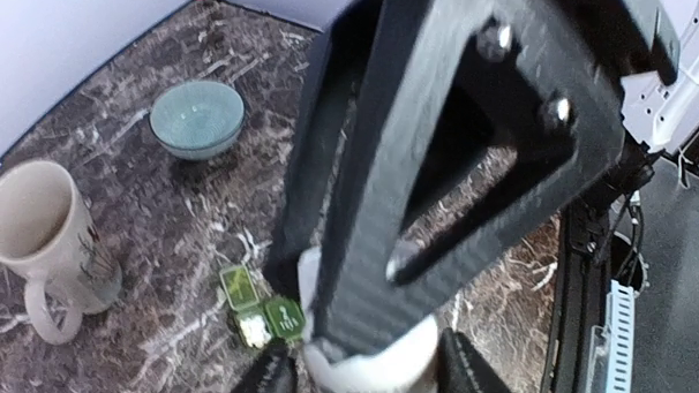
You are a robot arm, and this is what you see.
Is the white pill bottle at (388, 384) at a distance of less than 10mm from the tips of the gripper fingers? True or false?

false

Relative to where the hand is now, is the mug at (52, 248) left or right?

It's left for the mug at (52, 248).

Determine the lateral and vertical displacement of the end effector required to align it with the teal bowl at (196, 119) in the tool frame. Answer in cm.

It's 20.3cm to the left and 7.1cm down.

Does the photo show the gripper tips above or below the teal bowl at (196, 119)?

The gripper tips appear below the teal bowl at (196, 119) in the photo.

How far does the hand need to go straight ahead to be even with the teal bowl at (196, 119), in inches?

It's 14.3in.

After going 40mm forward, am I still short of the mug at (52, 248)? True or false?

true

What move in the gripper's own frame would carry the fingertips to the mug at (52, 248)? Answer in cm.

The gripper should go 21.6cm to the left, 6.5cm down and 9.9cm forward.

